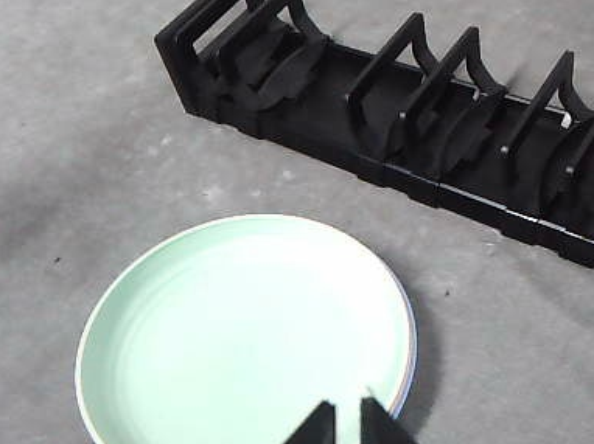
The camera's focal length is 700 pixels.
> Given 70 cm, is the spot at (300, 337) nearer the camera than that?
yes
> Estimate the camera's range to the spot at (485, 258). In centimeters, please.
around 47.4 cm
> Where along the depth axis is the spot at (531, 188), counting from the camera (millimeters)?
around 468 mm
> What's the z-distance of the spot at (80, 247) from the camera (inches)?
around 22.1 in
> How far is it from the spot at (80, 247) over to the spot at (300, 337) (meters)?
around 0.209 m
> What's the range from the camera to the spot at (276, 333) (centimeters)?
around 46.4 cm
